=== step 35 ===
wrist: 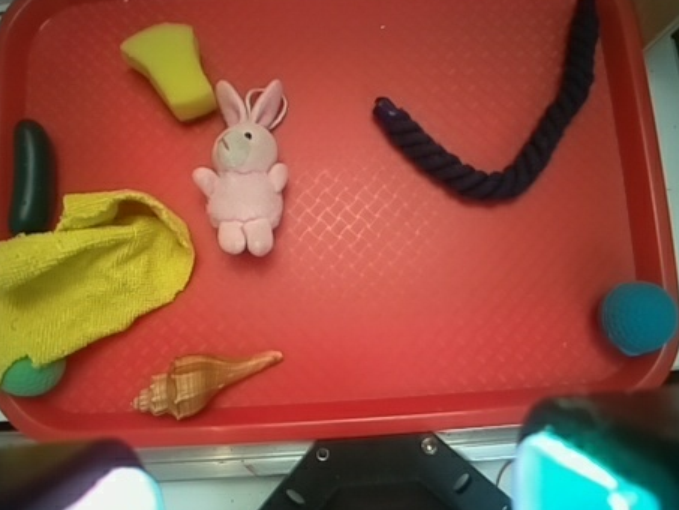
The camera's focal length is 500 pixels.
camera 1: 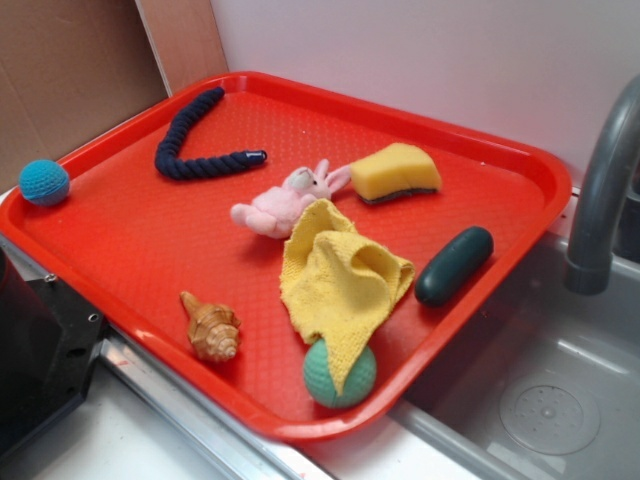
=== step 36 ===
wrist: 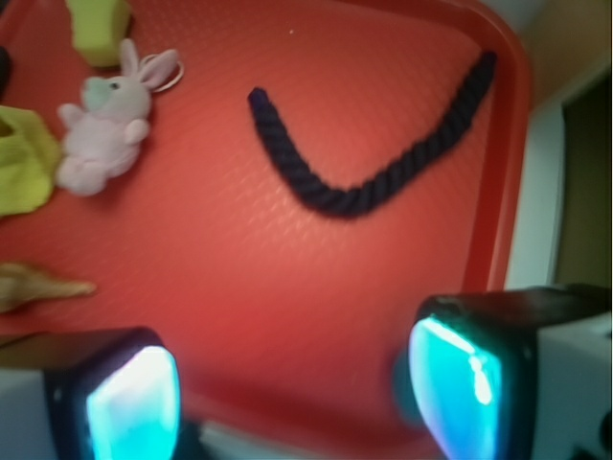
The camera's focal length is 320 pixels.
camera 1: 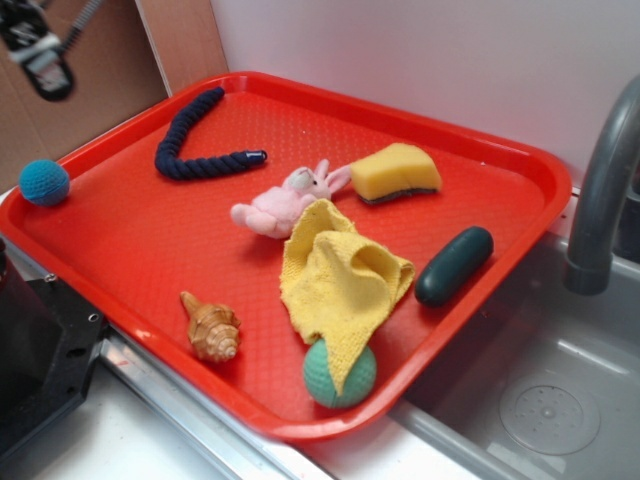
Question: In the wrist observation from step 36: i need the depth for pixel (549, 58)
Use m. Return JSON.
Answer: {"result_m": 0.197}

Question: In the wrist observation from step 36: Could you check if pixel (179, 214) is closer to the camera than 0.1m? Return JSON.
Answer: {"result": false}

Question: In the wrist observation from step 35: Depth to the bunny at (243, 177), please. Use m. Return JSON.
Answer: {"result_m": 0.288}

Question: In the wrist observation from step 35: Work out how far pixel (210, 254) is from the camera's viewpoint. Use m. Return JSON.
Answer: {"result_m": 0.314}

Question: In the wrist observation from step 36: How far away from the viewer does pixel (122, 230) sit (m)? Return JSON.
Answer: {"result_m": 0.212}

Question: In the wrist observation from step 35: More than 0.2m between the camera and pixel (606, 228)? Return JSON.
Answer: {"result": true}

